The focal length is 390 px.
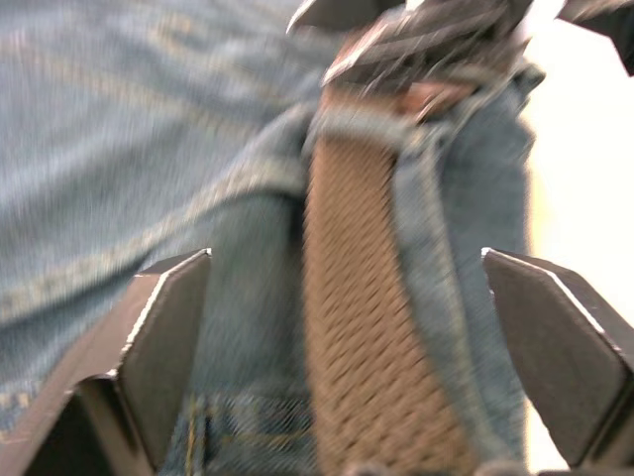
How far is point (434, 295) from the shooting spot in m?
0.126

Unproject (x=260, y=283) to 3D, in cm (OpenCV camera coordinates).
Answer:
(-1.8, 1.4, 12.5)

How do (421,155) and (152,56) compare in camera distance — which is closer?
(421,155)

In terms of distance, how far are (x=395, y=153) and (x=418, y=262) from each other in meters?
0.046

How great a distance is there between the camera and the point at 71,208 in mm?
135

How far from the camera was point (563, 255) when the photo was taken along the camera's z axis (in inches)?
7.39

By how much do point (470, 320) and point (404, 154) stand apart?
66 mm

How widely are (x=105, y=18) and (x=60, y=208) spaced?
0.143m

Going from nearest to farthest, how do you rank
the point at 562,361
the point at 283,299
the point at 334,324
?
the point at 562,361 < the point at 334,324 < the point at 283,299

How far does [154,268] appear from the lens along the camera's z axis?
0.097 m

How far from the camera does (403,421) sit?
91 millimetres

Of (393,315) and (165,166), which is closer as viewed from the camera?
(393,315)

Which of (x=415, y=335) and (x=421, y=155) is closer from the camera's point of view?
(x=415, y=335)

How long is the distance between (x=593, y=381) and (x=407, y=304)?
2.15 inches

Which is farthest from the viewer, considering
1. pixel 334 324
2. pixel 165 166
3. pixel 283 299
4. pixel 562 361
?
pixel 165 166

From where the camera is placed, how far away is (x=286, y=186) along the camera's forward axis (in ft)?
0.463

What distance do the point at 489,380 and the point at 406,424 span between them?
0.159 ft

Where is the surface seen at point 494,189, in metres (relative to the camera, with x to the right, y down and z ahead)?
(0.090, -0.025, 0.197)

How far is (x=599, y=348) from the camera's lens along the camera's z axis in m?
0.064

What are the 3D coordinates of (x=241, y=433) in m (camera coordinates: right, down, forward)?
(-0.020, 0.052, 0.103)

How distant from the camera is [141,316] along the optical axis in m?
0.069

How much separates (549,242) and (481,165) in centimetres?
5.1

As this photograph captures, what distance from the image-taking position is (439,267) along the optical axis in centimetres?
13.2
